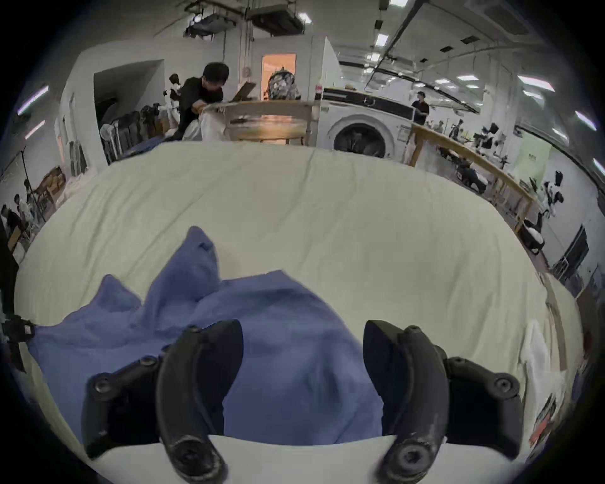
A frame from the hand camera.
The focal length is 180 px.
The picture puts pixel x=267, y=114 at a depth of 115.2 centimetres.
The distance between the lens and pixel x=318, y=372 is 13.0 centimetres.
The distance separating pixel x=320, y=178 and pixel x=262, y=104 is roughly 112.5 centimetres.
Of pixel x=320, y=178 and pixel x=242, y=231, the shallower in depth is pixel x=242, y=231.
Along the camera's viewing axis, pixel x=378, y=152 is 105.4 centimetres out.
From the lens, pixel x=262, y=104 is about 104.5 centimetres away.
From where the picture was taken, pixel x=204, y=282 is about 17.8 centimetres away.
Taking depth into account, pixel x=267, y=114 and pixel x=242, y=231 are 133.2 centimetres apart.
